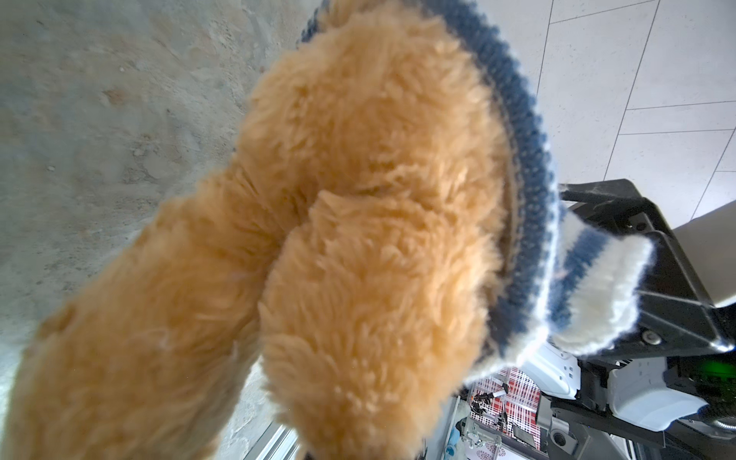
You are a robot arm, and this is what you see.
How far apart, point to point, are the spot at pixel 598,134 and the spot at pixel 173,15, in meters? Answer in JSON. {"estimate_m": 0.659}
Quick check: how far is the spot at pixel 639,84 from the spot at pixel 189,77, in meters? Answer in JSON. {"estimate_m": 0.659}
How far is the spot at pixel 250,56 located from the spot at pixel 137,74, in meters? Answer in JSON. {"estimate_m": 0.074}
Quick one: depth of the spot at pixel 173,15, in meters? Answer in JSON. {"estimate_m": 0.138}
Now determine: the spot at pixel 250,56 or the spot at pixel 639,84, which is farther from the camera? Answer in JSON. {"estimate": "spot at pixel 639,84"}
the spot at pixel 598,134 vs the spot at pixel 360,409, which is further away
Answer in JSON. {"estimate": "spot at pixel 598,134"}
How much distance separates the camera from the spot at pixel 137,74, in meters? Answer in JSON. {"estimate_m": 0.129}
i need the depth for the spot at pixel 189,77
Measure in meters. Answer in JSON. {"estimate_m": 0.149}
